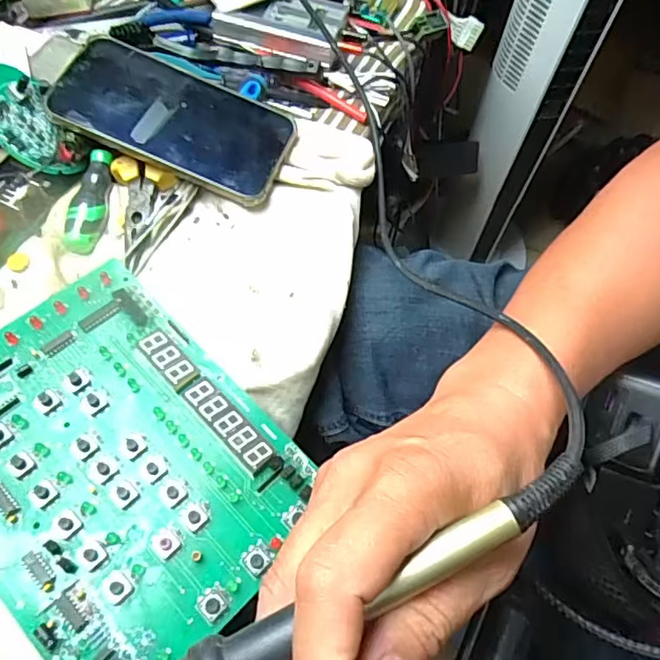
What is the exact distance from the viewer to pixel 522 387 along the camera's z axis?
0.783 ft

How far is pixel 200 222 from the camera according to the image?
1.262 feet

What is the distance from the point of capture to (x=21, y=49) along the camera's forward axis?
40.6 cm

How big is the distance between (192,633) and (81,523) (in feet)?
0.266

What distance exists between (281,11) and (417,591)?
1.478 feet

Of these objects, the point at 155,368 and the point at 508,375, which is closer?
the point at 508,375

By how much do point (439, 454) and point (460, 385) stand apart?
0.212 feet

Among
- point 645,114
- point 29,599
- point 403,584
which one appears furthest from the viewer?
point 645,114

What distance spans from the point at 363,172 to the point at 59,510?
302mm

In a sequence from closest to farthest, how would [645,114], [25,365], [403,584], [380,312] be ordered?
[403,584]
[25,365]
[380,312]
[645,114]

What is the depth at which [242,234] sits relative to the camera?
15.08 inches

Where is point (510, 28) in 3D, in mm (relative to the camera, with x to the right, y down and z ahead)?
(255, -425, 771)

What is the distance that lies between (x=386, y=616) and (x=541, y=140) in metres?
0.807

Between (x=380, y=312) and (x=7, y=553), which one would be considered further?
(x=380, y=312)

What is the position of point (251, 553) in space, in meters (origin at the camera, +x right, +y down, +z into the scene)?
(-0.042, 0.119, 0.292)

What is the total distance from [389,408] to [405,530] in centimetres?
26.1

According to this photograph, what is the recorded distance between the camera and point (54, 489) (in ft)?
0.966

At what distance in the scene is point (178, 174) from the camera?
0.375 meters

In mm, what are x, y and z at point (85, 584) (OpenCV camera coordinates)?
(-123, 128, 276)

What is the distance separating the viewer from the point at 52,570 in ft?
0.906

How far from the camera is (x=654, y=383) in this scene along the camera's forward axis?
0.973 ft

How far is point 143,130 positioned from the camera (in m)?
0.383

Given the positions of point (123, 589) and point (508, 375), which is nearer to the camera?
point (508, 375)
